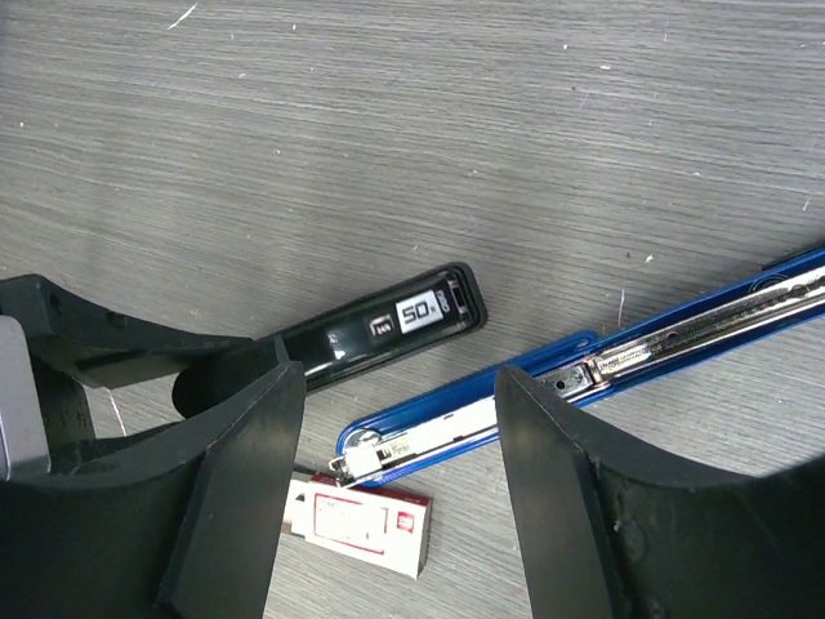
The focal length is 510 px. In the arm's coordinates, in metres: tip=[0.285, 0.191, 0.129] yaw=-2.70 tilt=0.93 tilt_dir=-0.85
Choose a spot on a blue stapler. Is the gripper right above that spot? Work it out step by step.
Blue stapler: pixel (580, 375)
Where the gripper would land: (480, 352)
Gap right in the picture: about 0.048 m
Gap up in the picture: about -0.007 m
Picture right, in the arm's axes = (cos(yaw), sin(yaw)) = (cos(-2.70), sin(-2.70)) = (-0.904, -0.427)
Picture up, in the arm's axes = (-sin(yaw), cos(yaw)) = (0.427, -0.904)
Move = gap right * picture right + gap up * picture up = 0.048 * (-0.904, -0.427) + (-0.007) * (0.427, -0.904) = (-0.046, -0.014) m
Target = tip + move = (0.285, 0.191) + (-0.046, -0.014) = (0.239, 0.177) m
Distance to move = sqrt((-0.046)^2 + (-0.014)^2) = 0.048 m
Lined up (within 0.02 m)? 0.048 >= 0.02, so no
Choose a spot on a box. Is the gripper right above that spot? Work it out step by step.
Box: pixel (368, 522)
Where the gripper would land: (480, 352)
Gap right in the picture: about -0.060 m
Gap up in the picture: about -0.093 m
Picture right, in the arm's axes = (cos(yaw), sin(yaw)) = (cos(-2.70), sin(-2.70)) = (-0.904, -0.427)
Picture up, in the arm's axes = (-sin(yaw), cos(yaw)) = (0.427, -0.904)
Move = gap right * picture right + gap up * picture up = -0.060 * (-0.904, -0.427) + (-0.093) * (0.427, -0.904) = (0.015, 0.110) m
Target = tip + move = (0.285, 0.191) + (0.015, 0.110) = (0.300, 0.301) m
Distance to move = sqrt(0.015^2 + 0.110^2) = 0.111 m
Lined up (within 0.02 m)? 0.111 >= 0.02, so no
